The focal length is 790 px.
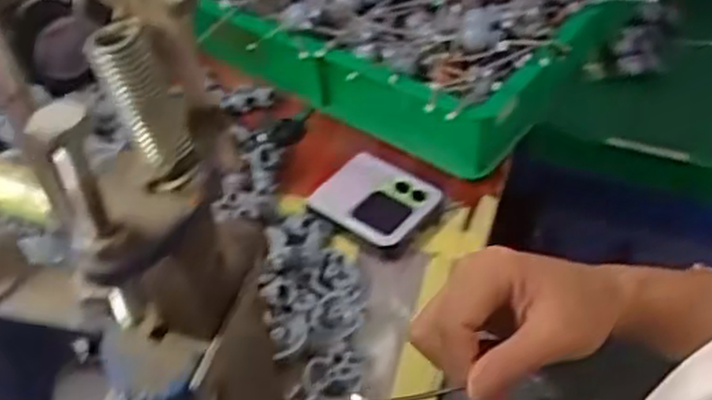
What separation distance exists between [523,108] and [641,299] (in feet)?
1.00

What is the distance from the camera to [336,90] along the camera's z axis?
2.335 ft

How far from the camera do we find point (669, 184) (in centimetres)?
110.2

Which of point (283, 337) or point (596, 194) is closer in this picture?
point (283, 337)

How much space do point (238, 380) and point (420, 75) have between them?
425 mm

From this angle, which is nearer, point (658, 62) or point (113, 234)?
point (113, 234)

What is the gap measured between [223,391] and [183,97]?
0.389 feet

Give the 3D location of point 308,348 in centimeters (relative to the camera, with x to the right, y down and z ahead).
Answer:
(-3.3, 10.3, 54.8)

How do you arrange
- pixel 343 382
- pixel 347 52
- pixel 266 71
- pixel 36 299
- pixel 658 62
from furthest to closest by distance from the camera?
pixel 658 62, pixel 266 71, pixel 347 52, pixel 343 382, pixel 36 299

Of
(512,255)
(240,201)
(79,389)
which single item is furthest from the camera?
(240,201)

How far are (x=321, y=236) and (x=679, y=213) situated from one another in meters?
0.70

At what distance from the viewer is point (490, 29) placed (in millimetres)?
696

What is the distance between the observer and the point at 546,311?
394 mm

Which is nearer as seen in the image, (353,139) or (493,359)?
(493,359)

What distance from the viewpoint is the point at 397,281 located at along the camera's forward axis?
60.7 centimetres

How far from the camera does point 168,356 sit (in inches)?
11.27

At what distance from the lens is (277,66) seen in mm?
773

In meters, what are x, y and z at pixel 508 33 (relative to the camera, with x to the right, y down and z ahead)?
(0.135, -0.148, 0.701)

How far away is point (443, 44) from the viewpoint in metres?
0.69

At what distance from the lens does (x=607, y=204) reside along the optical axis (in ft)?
3.60

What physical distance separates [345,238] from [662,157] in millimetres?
639

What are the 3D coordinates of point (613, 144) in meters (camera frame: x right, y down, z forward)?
(0.359, -0.078, 1.098)

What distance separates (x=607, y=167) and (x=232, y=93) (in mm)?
563
